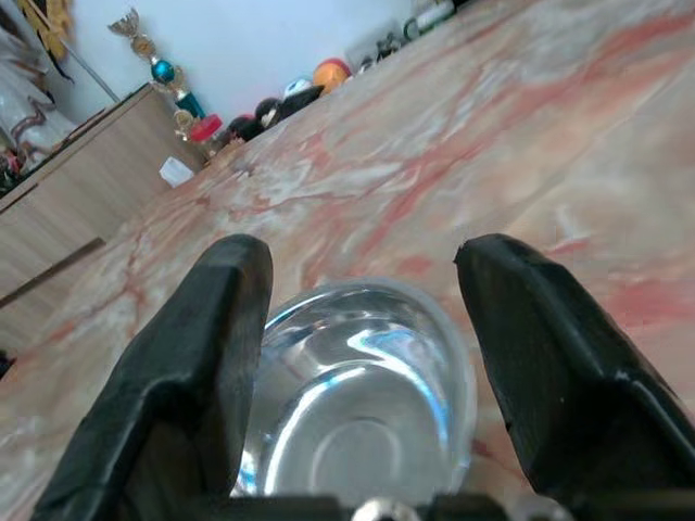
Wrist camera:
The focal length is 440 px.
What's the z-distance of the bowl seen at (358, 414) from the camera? 0.187 meters
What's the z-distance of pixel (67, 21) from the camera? 1.136 meters
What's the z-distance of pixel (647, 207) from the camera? 0.199 meters
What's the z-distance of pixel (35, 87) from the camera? 1.170 meters
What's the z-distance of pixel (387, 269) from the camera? 0.281 meters
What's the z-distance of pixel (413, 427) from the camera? 0.170 meters
